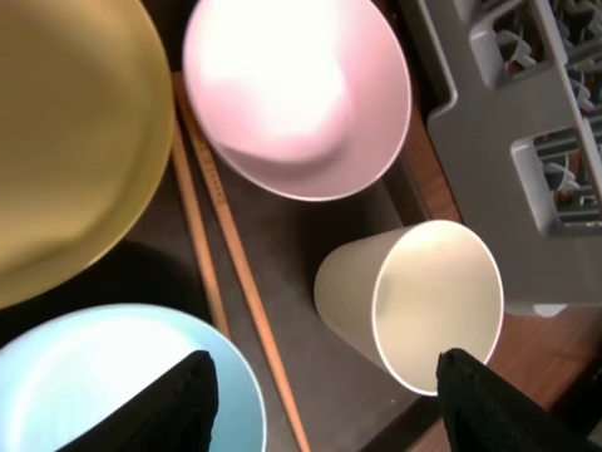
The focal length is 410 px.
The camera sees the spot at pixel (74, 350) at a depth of 19.4 cm.
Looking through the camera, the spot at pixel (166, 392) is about 7.5 cm away.
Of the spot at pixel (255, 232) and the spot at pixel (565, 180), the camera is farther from the spot at pixel (565, 180).
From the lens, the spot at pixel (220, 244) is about 22.4 cm away.
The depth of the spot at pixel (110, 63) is 20.8 cm.
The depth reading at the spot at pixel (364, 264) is 18.6 cm.
